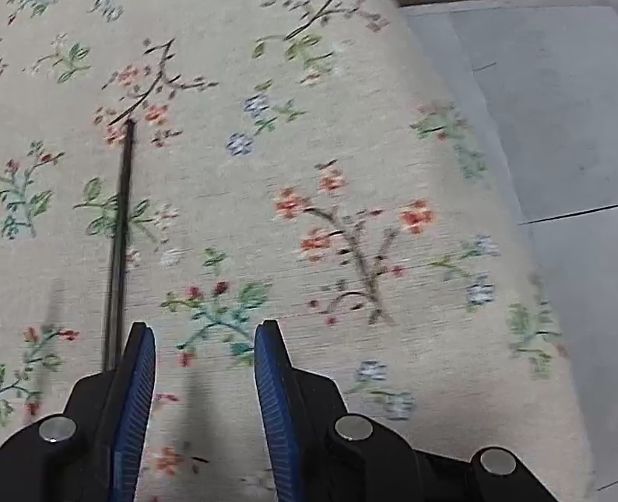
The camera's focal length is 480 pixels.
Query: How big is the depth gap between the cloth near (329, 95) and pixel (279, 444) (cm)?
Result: 9.4 cm
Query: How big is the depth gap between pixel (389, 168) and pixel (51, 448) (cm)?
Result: 10.3 cm
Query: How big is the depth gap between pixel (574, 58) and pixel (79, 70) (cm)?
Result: 33.9 cm
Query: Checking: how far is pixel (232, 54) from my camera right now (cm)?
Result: 19.1 cm
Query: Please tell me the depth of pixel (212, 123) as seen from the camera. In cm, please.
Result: 18.3 cm
